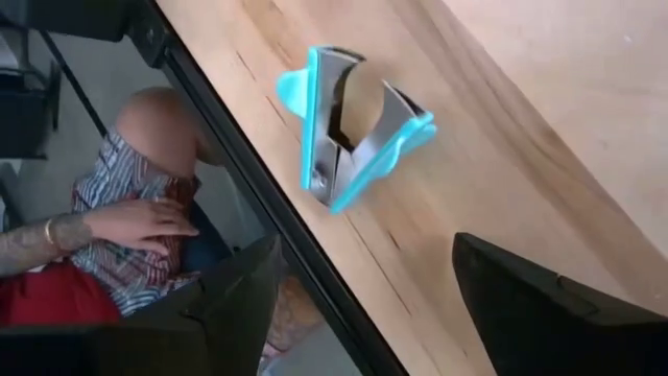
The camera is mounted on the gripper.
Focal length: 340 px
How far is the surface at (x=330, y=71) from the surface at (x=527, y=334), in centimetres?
9 centimetres
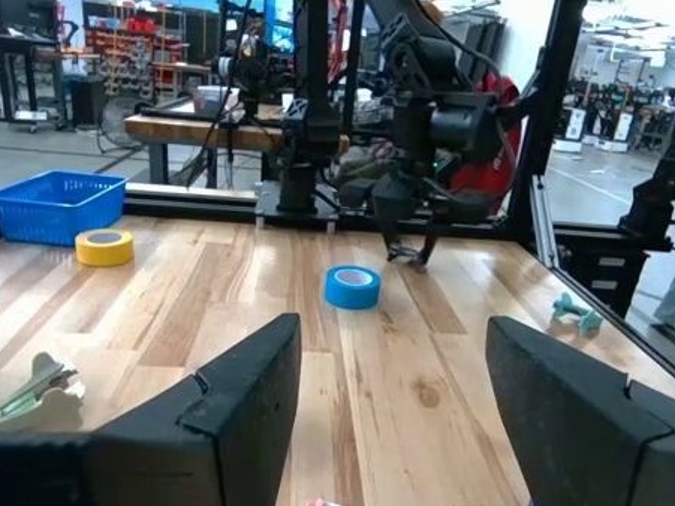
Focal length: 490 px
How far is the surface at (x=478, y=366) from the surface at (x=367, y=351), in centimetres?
10 centimetres
